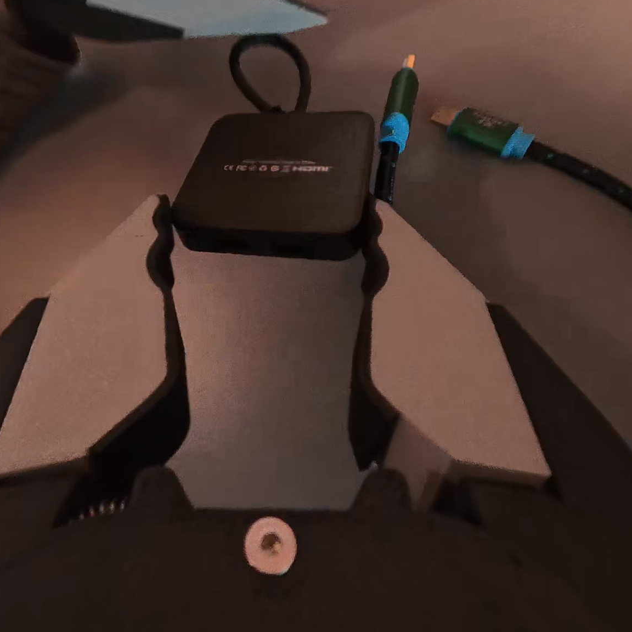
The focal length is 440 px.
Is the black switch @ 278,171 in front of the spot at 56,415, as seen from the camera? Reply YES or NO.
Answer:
NO.
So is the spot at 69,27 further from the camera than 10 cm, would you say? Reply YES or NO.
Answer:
YES.
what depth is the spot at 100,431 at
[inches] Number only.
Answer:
2.6
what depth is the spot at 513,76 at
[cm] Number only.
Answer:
20.3
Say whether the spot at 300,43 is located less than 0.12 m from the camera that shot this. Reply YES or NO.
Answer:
NO.
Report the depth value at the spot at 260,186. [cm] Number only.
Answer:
13.1
